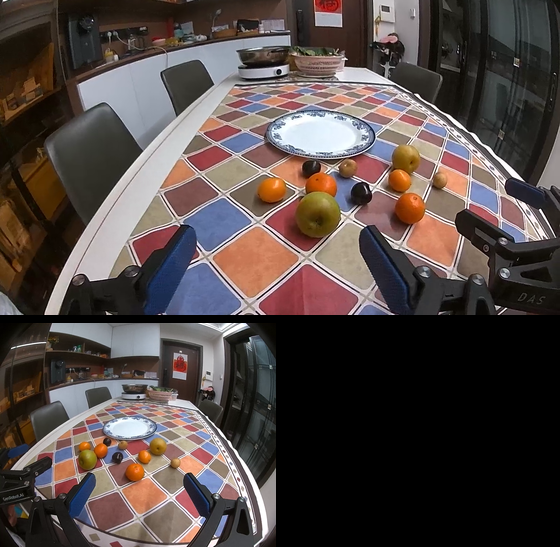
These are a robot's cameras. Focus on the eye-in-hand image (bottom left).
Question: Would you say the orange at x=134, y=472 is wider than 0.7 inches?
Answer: yes

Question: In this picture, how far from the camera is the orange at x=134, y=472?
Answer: 0.206 metres

